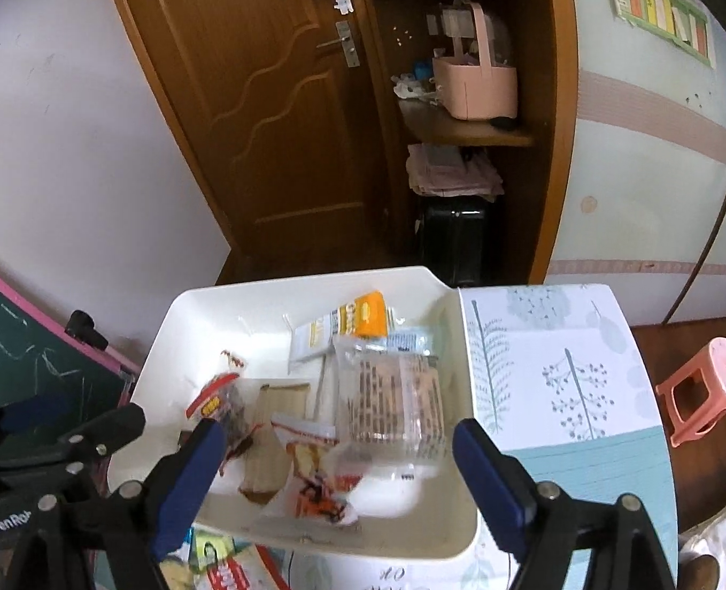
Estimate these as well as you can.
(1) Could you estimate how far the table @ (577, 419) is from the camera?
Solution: 25.5 cm.
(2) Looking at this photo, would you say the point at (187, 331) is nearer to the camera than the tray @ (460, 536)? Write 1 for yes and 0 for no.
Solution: 0
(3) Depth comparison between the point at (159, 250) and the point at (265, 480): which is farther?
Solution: The point at (159, 250).
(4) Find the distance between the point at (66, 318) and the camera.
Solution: 62.2 cm.
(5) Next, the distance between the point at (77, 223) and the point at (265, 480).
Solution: 94.2 cm.
